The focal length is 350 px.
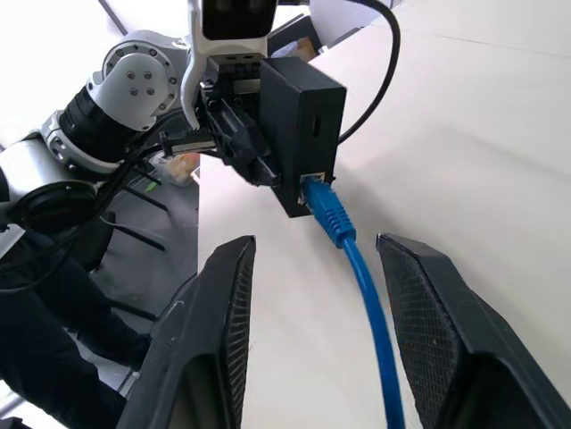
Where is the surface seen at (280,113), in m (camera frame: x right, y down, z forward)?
(0.000, -0.042, 0.148)

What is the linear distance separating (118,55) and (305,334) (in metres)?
0.231

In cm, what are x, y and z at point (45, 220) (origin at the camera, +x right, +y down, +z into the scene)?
(-18.6, 0.5, 27.7)

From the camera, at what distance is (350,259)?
10.7 centimetres

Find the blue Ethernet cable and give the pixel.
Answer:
(361, 277)

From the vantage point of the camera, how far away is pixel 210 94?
0.199m

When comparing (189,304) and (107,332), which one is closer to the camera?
(189,304)

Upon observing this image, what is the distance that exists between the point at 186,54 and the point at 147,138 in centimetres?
7.9

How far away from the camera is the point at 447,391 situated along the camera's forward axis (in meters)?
0.061

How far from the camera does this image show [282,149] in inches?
5.97

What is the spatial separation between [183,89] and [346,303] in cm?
17.2

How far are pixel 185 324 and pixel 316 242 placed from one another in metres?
0.234

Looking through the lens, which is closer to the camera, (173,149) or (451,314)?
(451,314)

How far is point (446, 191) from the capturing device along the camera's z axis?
265mm

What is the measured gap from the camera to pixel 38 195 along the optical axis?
26.9 centimetres

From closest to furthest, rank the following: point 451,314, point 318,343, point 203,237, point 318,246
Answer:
point 451,314
point 318,343
point 318,246
point 203,237

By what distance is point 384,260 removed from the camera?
3.80 inches

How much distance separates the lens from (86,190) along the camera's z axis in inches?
11.53
